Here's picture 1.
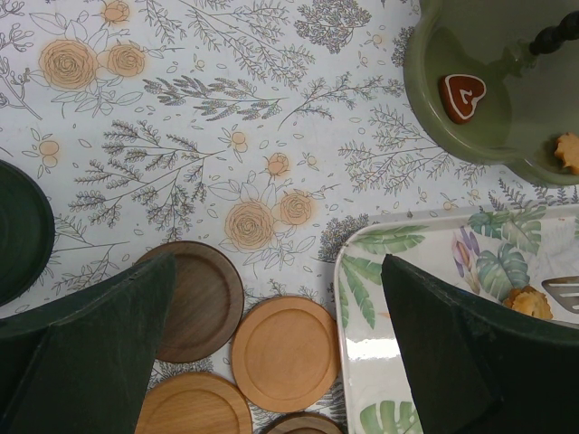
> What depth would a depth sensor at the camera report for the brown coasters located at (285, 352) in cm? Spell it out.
twenty-eight centimetres
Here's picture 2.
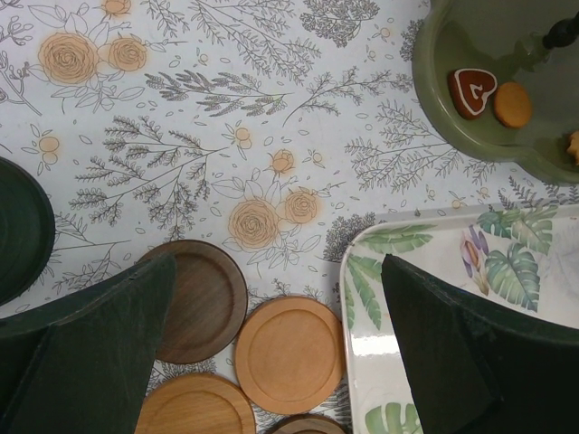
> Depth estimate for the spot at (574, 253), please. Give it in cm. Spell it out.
thirty-four centimetres
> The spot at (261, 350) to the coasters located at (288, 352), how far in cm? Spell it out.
two centimetres
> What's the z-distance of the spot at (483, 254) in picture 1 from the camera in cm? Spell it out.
thirty-three centimetres
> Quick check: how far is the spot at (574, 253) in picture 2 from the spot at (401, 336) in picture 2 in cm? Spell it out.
thirty-two centimetres
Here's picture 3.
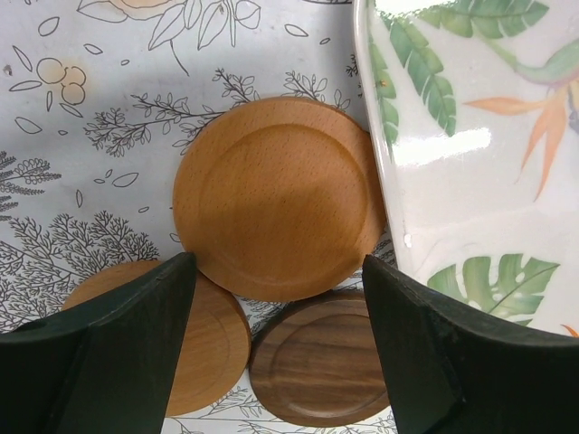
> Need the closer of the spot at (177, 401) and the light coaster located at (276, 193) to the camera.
the light coaster located at (276, 193)
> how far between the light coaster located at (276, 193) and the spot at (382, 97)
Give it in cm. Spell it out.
six centimetres
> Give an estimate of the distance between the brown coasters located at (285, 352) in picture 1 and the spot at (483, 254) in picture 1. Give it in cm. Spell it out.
twenty centimetres
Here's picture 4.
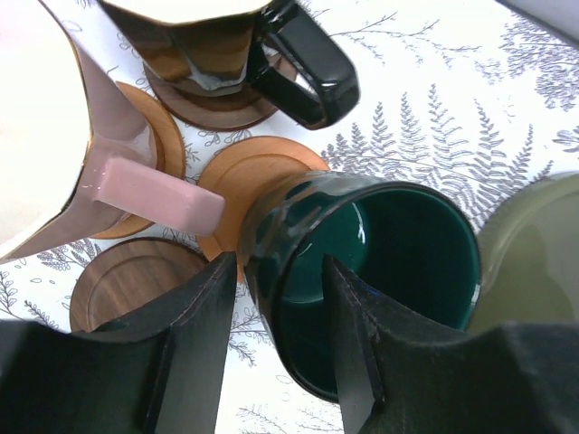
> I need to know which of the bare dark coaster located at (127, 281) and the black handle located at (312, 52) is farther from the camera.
the bare dark coaster
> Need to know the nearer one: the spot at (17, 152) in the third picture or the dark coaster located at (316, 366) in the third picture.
the spot at (17, 152) in the third picture
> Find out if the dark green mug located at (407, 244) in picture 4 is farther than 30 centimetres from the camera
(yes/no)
no
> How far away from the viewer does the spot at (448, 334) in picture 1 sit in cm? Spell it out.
nine centimetres
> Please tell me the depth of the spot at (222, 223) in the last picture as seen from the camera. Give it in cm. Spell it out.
twenty-one centimetres
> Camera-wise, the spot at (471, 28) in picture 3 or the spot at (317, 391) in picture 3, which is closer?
the spot at (471, 28) in picture 3
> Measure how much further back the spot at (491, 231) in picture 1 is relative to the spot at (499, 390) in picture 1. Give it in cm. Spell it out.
twenty-six centimetres
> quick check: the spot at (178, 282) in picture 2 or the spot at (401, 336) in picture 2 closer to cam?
the spot at (401, 336) in picture 2
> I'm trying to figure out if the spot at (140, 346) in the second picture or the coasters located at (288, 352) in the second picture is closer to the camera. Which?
the spot at (140, 346) in the second picture
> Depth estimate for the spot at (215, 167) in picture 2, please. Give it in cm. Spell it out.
twenty-seven centimetres
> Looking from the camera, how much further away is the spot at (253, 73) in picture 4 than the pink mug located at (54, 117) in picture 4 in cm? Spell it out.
seven centimetres
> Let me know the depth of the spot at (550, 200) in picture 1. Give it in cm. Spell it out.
thirty-six centimetres
